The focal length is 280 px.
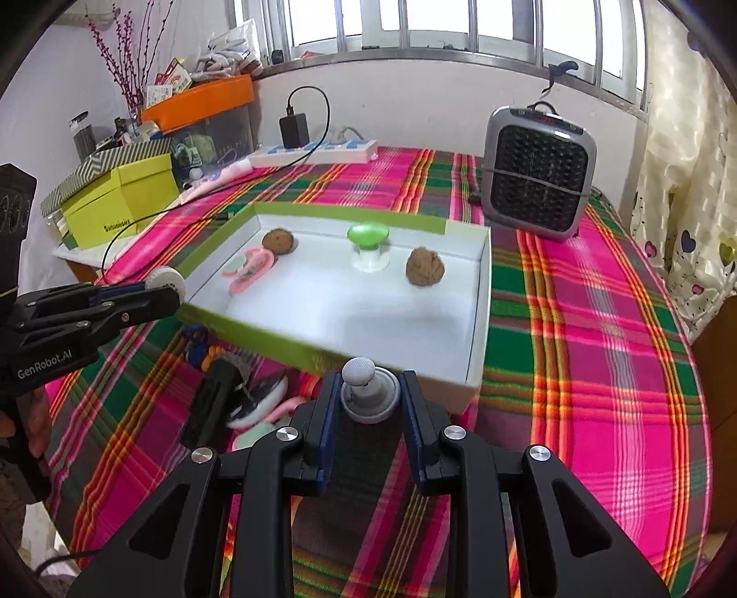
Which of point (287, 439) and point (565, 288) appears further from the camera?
point (565, 288)

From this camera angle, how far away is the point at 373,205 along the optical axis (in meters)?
0.316

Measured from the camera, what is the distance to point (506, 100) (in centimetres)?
40.3

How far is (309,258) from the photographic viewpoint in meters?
0.252

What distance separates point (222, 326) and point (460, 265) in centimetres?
19.2

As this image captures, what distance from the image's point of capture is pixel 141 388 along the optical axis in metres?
0.166

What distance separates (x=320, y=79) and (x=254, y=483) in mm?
703

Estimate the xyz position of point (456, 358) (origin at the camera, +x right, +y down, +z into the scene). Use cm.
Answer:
(5.7, 3.2, 17.2)

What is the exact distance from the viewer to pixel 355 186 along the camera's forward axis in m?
0.359

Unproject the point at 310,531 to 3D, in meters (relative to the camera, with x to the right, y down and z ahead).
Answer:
(-0.028, 0.112, 0.108)

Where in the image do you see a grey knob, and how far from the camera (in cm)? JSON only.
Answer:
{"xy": [368, 391], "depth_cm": 10.5}

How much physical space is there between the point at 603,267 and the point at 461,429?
28.3 centimetres

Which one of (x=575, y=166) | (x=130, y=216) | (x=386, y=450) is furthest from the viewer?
(x=130, y=216)

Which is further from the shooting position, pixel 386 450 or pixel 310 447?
pixel 386 450

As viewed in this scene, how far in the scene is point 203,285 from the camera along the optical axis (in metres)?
0.237

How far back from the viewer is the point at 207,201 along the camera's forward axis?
38.9 cm

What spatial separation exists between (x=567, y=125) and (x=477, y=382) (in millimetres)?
252

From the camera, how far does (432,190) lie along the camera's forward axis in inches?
13.53
